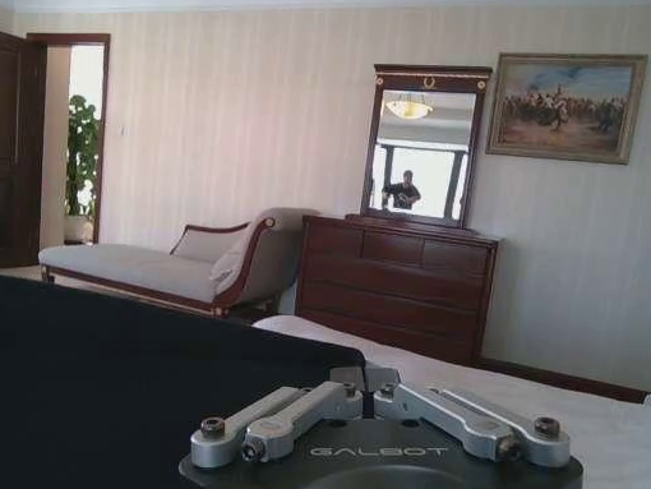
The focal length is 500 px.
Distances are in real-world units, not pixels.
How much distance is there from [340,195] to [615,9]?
1991 millimetres

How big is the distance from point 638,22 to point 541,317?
179.7cm

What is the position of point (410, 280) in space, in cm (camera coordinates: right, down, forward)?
(49.7, 21.0, 291.1)

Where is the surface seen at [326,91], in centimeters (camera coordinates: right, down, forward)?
(0.6, -107.6, 354.9)

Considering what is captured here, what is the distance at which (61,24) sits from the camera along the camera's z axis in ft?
14.407

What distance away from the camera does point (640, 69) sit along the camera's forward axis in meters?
2.824

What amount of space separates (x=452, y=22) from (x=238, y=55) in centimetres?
157.7

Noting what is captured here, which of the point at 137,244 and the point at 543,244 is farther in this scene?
the point at 137,244

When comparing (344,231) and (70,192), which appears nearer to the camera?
(344,231)

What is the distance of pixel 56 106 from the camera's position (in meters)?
4.762

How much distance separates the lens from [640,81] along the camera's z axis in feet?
9.271

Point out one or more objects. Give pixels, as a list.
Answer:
- cloth [88, 411]

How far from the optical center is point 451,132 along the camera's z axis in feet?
10.525

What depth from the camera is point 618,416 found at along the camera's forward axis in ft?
3.733

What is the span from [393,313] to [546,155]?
4.422 feet

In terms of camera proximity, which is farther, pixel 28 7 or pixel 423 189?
pixel 28 7

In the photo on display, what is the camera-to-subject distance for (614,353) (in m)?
2.953

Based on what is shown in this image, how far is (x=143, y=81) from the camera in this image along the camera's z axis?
162.23 inches
